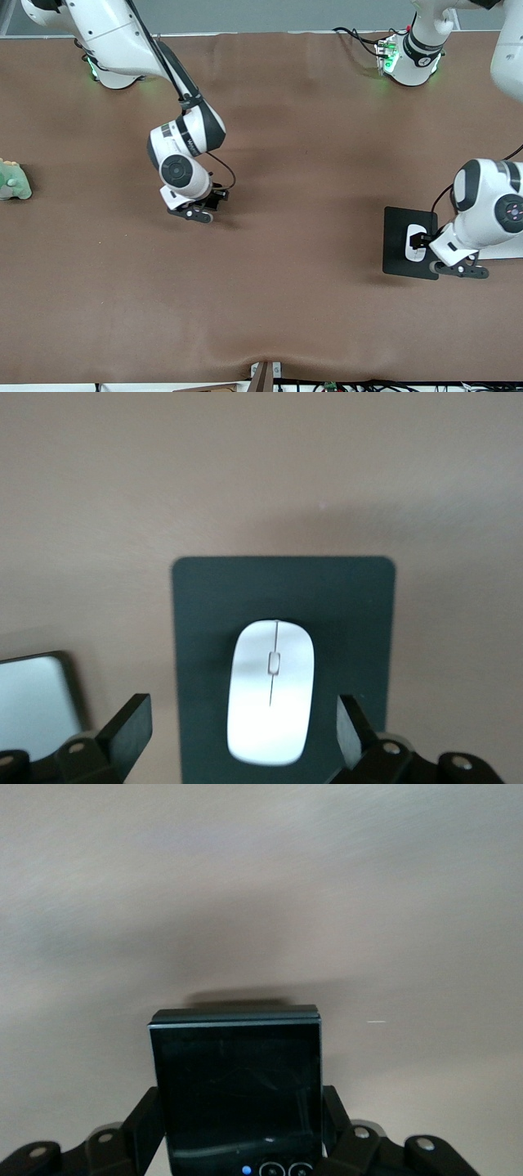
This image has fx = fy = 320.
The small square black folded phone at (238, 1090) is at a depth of thirteen centimetres.
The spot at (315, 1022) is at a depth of twelve centimetres.
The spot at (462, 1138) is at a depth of nineteen centimetres.
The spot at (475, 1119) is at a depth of nineteen centimetres.
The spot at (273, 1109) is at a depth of thirteen centimetres.
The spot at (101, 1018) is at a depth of sixteen centimetres.
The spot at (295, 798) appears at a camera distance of thirteen centimetres.
